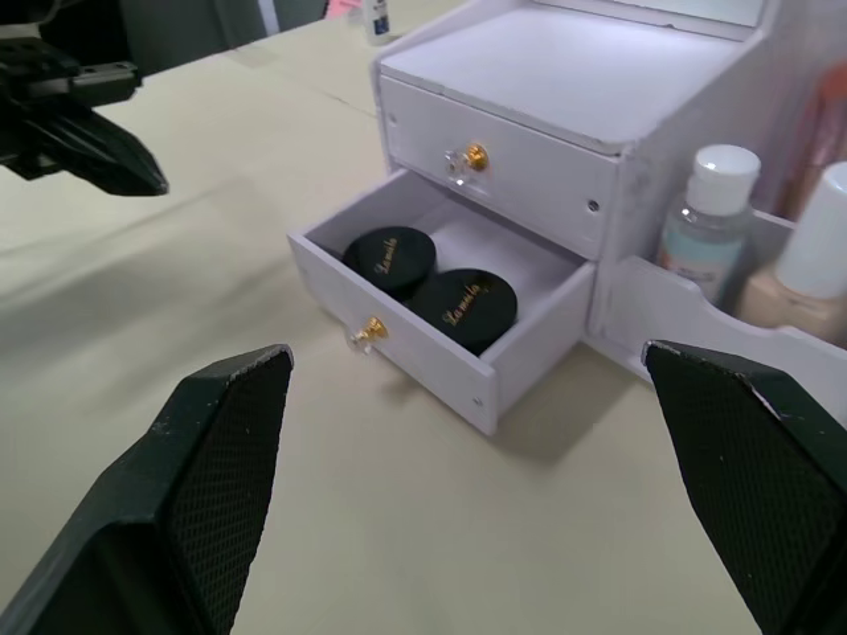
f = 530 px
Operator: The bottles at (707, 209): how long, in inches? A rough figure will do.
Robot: 2
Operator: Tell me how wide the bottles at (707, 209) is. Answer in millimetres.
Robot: 29
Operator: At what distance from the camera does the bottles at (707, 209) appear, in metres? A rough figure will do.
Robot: 0.21
